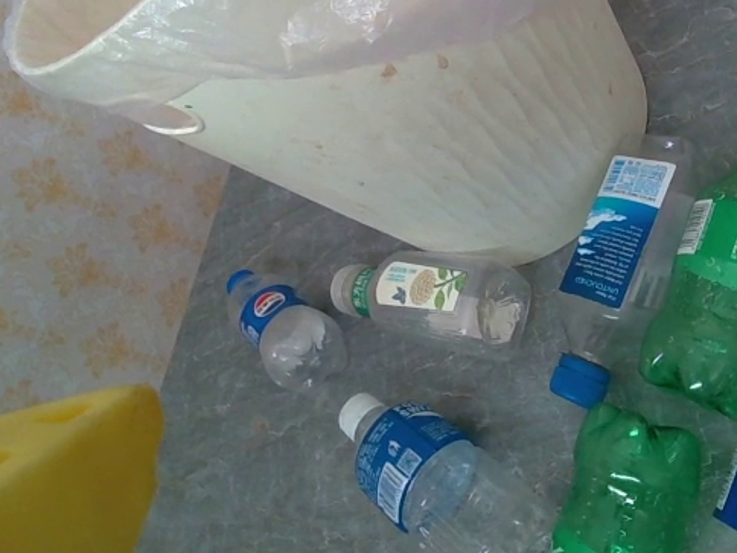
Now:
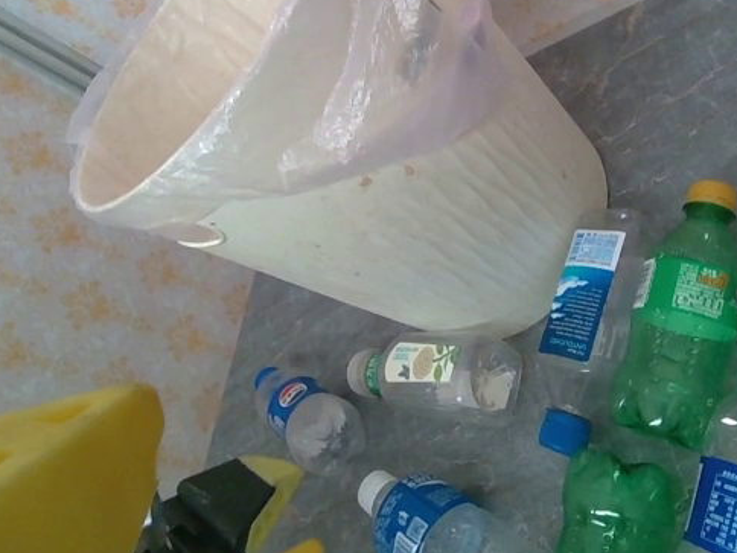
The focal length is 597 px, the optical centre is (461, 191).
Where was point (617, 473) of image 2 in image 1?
[641, 434]
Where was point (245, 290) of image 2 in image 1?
[220, 182]
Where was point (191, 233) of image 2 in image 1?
[159, 116]
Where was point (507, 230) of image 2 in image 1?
[541, 149]
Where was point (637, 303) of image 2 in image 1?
[684, 249]
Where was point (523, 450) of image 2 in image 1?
[524, 389]
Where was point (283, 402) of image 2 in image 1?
[259, 312]
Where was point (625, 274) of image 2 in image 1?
[669, 213]
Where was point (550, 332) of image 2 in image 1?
[576, 270]
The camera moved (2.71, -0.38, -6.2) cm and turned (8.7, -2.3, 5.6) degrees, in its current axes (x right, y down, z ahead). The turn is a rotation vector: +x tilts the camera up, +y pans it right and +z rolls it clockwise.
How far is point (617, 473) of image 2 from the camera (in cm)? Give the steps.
Same point in image 1: (641, 434)
Lens distortion: small
Corrected for the turn = (641, 434) rotated by (-8.7, 2.3, -5.6) degrees = (712, 530)
Disparity in x = 712 - 617 = 95 px
Pixels from centre = 712 - 461 = 251 px
Depth = (focal length · move right - pixels from centre · move ahead) / disparity = (597 · 2.71 - 251 · (-6.2)) / 95 = (1617.87 - (-1556.2)) / 95 = 3174.07 / 95 = 33.4 cm
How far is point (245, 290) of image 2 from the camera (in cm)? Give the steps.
Same point in image 1: (220, 182)
Lens distortion: small
Corrected for the turn = (220, 182) rotated by (-8.7, 2.3, -5.6) degrees = (249, 295)
Disparity in y = 295 - 290 = 5 px, too small to triangulate
Depth by eye ≈ 85.4 cm
